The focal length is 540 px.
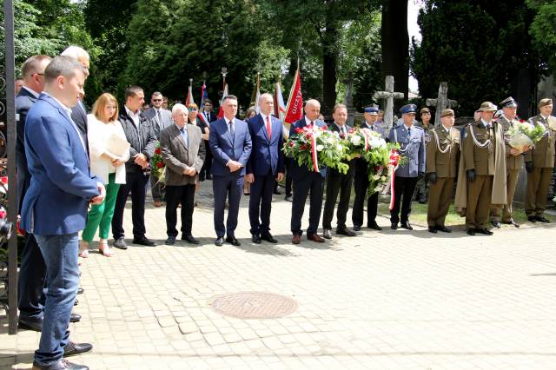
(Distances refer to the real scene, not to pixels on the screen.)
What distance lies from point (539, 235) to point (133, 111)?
7.40 meters

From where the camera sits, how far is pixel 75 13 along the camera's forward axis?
3850 cm

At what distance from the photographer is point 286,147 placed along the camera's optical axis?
8.49m

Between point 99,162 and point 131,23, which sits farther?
point 131,23

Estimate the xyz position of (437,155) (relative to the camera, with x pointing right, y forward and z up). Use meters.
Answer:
(2.96, 10.05, 0.56)

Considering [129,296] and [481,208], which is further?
[481,208]

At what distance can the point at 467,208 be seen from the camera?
1007cm

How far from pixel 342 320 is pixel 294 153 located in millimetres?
3610

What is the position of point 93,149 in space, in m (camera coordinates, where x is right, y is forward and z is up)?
(-2.34, 6.84, 0.45)

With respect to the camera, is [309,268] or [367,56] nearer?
[309,268]

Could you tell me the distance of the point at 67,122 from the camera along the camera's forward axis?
3.80 m

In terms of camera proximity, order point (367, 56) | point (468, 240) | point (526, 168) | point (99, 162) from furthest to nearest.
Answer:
point (367, 56) → point (526, 168) → point (468, 240) → point (99, 162)

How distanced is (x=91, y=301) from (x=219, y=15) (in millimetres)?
25689

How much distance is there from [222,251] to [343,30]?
20625 mm

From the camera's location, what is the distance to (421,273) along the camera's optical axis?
7.14 m

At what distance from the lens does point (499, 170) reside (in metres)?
10.1

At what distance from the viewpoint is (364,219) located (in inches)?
448

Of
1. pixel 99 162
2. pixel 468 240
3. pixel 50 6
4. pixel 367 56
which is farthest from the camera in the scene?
pixel 367 56

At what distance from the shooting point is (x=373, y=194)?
9680 mm

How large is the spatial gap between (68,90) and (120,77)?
1358 inches

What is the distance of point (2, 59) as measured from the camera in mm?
6262

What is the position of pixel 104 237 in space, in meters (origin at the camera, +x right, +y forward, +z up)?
(-2.40, 7.48, -0.73)

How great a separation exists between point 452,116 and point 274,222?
12.8 feet
